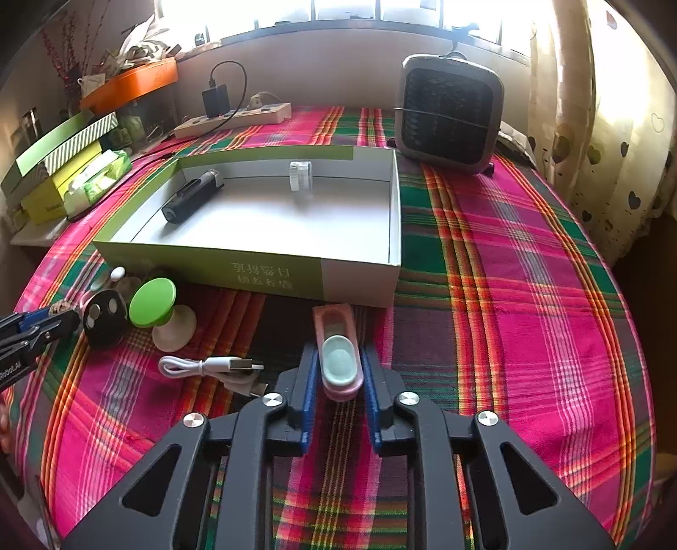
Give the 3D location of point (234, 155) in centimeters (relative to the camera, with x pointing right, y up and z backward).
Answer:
(-10.5, 13.2, -23.2)

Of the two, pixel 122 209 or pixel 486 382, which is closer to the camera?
pixel 486 382

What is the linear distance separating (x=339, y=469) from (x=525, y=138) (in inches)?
20.26

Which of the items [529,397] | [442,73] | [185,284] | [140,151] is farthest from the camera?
[140,151]

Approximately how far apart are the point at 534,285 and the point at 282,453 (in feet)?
0.635

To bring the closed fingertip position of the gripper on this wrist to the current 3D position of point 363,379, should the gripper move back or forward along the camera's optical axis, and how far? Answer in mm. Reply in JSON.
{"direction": "back", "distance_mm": 26}

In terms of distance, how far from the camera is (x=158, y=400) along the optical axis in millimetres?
109

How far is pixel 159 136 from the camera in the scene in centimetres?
46.9

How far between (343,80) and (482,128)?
39.7 cm

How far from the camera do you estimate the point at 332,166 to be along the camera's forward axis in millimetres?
231

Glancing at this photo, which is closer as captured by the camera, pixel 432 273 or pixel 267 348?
pixel 267 348

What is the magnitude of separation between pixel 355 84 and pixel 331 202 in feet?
1.425

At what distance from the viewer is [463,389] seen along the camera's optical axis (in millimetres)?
114

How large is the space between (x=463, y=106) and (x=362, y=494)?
1.032 feet

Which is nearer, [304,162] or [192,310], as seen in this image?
[192,310]

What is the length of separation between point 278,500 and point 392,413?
70mm

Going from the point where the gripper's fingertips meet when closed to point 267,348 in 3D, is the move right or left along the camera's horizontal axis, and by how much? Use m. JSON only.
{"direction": "left", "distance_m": 0.038}

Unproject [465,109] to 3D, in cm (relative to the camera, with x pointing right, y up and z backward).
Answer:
(13.0, 17.6, -19.7)

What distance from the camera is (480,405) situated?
10.8cm

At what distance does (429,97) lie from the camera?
20.7 centimetres

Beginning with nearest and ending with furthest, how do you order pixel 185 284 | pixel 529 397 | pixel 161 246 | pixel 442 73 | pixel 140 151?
1. pixel 529 397
2. pixel 161 246
3. pixel 185 284
4. pixel 442 73
5. pixel 140 151

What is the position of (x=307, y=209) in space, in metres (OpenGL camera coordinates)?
(-0.024, 0.061, -0.206)

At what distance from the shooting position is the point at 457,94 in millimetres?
189

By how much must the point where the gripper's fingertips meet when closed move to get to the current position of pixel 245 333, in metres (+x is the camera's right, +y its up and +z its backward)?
(-0.053, 0.009, -0.010)

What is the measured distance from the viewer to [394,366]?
12.5 cm

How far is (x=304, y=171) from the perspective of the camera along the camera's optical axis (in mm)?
207

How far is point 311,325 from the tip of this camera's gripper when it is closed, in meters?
0.024
